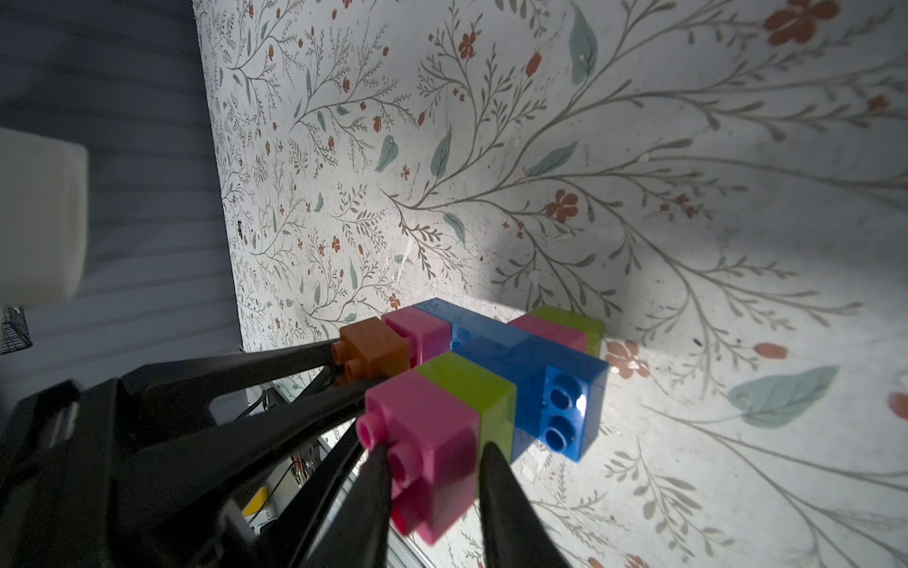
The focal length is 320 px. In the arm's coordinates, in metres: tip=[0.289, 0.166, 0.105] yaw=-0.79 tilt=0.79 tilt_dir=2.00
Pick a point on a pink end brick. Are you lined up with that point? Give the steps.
Pink end brick: at (427, 424)
Spot straight below the gripper: (442, 459)
Error right in the image ≈ 0.001 m
Error up in the image ≈ 0.015 m
Image right, in the arm's axes = (cos(yaw), sin(yaw)) = (cos(-0.79), sin(-0.79)) = (0.704, -0.710)
Image up, in the arm's axes = (-sin(yaw), cos(yaw)) = (0.710, 0.704)
Move = error right · image right + error up · image up = 0.001 · (0.704, -0.710) + 0.015 · (0.710, 0.704) = (0.011, 0.010) m
New position = tip + move = (0.289, 0.166) + (0.011, 0.010) = (0.300, 0.176) m
Distance to move = √(0.011² + 0.010²) = 0.015 m
Lined up (within 0.02 m)? 0.015 < 0.02, so yes
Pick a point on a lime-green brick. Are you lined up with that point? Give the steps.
Lime-green brick: at (487, 391)
Spot straight below the gripper: (442, 459)
Error right in the image ≈ 0.003 m
Error up in the image ≈ 0.016 m
Image right, in the arm's axes = (cos(yaw), sin(yaw)) = (cos(-0.79), sin(-0.79)) = (0.704, -0.710)
Image up, in the arm's axes = (-sin(yaw), cos(yaw)) = (0.710, 0.704)
Move = error right · image right + error up · image up = 0.003 · (0.704, -0.710) + 0.016 · (0.710, 0.704) = (0.013, 0.009) m
New position = tip + move = (0.289, 0.166) + (0.013, 0.009) = (0.302, 0.175) m
Distance to move = √(0.013² + 0.009²) = 0.016 m
Lined up (within 0.02 m)? 0.016 < 0.02, so yes
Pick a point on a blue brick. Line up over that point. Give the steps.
Blue brick: at (471, 326)
Spot straight below the gripper: (442, 459)
Error right in the image ≈ -0.029 m, ignoring height (the point only appears right of the landing spot because of the viewpoint)
Error up in the image ≈ 0.019 m
Image right, in the arm's axes = (cos(yaw), sin(yaw)) = (cos(-0.79), sin(-0.79)) = (0.704, -0.710)
Image up, in the arm's axes = (-sin(yaw), cos(yaw)) = (0.710, 0.704)
Move = error right · image right + error up · image up = -0.029 · (0.704, -0.710) + 0.019 · (0.710, 0.704) = (-0.007, 0.034) m
New position = tip + move = (0.289, 0.166) + (-0.007, 0.034) = (0.282, 0.200) m
Distance to move = √((-0.007)² + 0.034²) = 0.035 m
Lined up before the move (within 0.02 m)? 0.035 ≥ 0.02, so no
